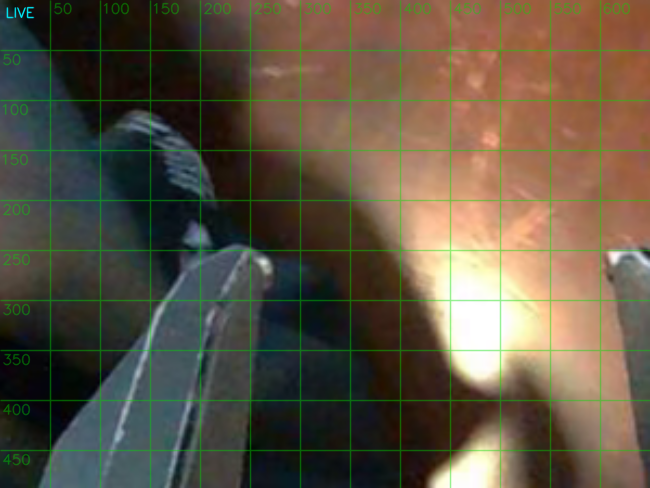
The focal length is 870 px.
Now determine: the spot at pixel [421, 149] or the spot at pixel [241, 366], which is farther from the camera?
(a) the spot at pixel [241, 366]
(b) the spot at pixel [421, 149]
(b)
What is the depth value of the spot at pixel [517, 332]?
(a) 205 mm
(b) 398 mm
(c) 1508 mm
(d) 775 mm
(a)
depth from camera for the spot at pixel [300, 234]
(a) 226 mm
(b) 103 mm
(a)
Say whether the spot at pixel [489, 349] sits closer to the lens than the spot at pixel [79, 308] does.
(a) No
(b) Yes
(a)
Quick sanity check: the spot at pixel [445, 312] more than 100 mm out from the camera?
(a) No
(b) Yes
(b)
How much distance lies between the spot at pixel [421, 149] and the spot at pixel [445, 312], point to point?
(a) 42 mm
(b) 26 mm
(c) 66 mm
(a)
